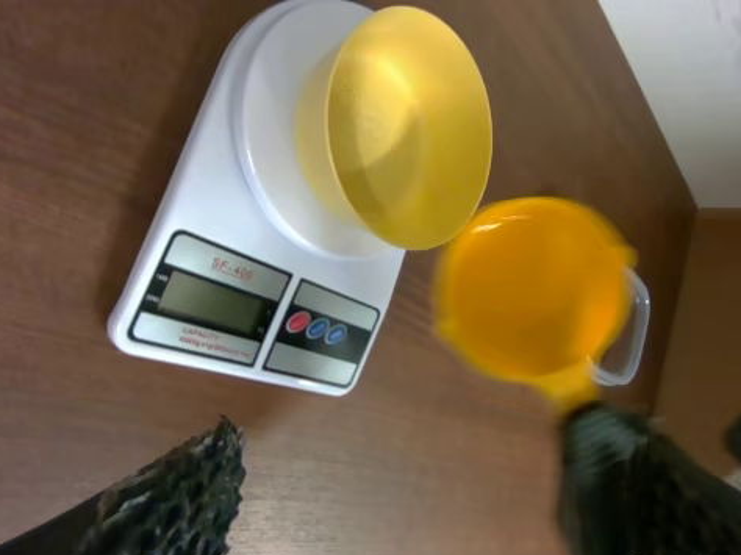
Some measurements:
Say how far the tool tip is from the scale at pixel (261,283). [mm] 204 millimetres
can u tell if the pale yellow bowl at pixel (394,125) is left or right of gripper left
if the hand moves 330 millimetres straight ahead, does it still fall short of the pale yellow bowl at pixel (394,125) no
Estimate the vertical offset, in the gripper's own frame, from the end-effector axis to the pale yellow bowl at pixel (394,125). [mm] 22 millimetres up
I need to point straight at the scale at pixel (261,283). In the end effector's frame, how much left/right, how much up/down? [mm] 96 millimetres left; 49 millimetres down
